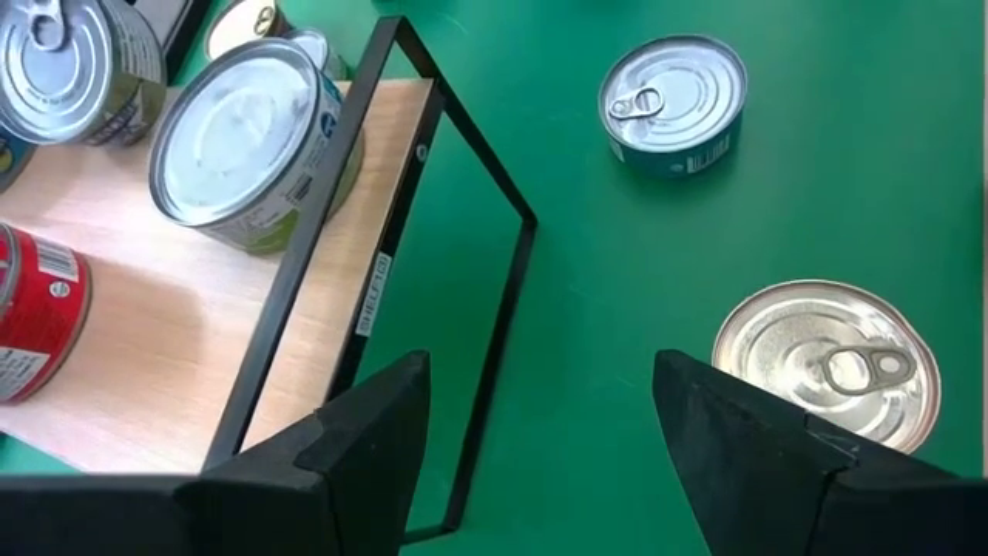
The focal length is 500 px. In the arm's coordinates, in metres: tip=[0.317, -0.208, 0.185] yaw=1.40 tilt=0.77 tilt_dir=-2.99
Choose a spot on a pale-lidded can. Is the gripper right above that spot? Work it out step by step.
Pale-lidded can: at (829, 360)
Going straight down, the gripper lands at: (617, 436)
Gap right in the picture ≈ 0.098 m
Gap up in the picture ≈ 0.026 m
Picture right, in the arm's axes = (cos(yaw), sin(yaw)) = (cos(1.40), sin(1.40)) = (0.170, 0.985)
Picture up, in the arm's axes = (-sin(yaw), cos(yaw)) = (-0.985, 0.170)
Move = gap right × picture right + gap up × picture up = 0.098 × (0.170, 0.985) + 0.026 × (-0.985, 0.170) = (-0.009, 0.101) m
Target = tip + move = (0.317, -0.208) + (-0.009, 0.101) = (0.308, -0.107) m
Distance to move = √((-0.009)² + 0.101²) = 0.101 m
Lined up (within 0.02 m)? 0.101 ≥ 0.02, so no
